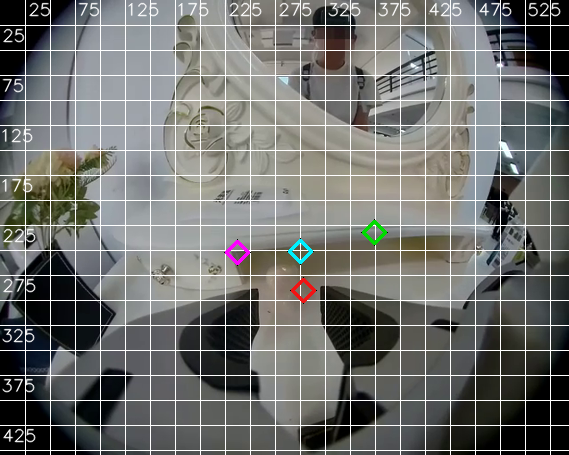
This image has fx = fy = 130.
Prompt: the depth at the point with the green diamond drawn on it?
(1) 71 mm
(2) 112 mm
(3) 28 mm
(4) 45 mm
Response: (2)

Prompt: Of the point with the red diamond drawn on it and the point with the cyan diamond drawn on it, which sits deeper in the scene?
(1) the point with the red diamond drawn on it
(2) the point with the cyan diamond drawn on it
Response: (2)

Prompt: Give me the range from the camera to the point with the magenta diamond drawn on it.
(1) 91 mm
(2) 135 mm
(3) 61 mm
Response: (2)

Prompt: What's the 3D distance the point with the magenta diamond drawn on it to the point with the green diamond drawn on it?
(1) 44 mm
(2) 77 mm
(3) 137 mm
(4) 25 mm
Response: (3)

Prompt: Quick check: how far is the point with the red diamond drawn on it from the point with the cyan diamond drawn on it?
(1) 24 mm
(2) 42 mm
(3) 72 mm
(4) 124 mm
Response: (3)

